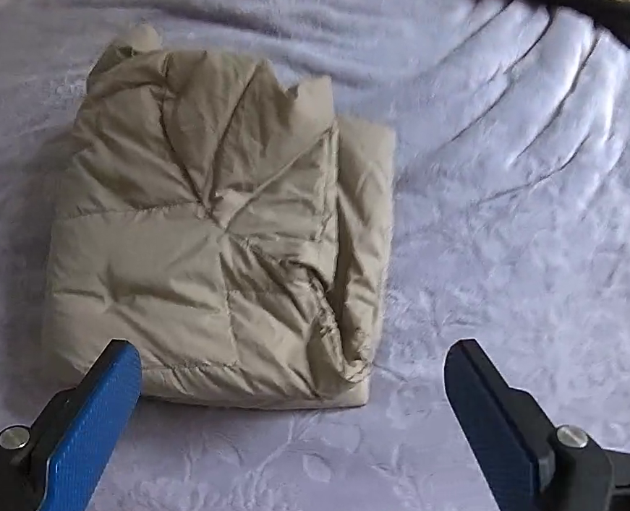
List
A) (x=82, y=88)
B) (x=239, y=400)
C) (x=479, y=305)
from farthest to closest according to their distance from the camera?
(x=82, y=88) → (x=479, y=305) → (x=239, y=400)

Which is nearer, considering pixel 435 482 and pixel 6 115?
pixel 435 482

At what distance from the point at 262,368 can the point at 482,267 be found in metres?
0.201

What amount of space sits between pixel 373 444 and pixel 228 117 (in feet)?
0.832

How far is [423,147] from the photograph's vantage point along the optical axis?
0.415 metres

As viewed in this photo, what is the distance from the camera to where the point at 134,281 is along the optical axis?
0.277 metres

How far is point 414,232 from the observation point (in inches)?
14.82

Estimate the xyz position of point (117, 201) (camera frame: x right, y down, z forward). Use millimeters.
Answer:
(-145, -38, 304)

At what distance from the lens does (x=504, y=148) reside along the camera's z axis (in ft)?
1.326

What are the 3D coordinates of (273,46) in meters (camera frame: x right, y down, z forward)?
(-0.051, -0.257, 0.506)

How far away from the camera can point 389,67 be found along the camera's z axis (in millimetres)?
482

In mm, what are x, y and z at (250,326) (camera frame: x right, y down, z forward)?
(-40, 45, 275)

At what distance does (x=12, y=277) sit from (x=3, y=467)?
44.2 cm

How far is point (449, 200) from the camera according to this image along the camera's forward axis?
1.270ft

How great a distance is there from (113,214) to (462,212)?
289mm

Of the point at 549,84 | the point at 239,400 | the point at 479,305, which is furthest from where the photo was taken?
the point at 549,84

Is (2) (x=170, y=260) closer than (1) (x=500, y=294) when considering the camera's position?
Yes

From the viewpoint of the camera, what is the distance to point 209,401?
10.68 inches

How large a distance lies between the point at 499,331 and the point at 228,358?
206 mm

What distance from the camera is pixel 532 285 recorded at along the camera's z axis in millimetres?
338

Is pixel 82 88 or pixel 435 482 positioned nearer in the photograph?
pixel 435 482

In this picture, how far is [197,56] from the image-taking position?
0.314 meters

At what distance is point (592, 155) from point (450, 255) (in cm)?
19.7
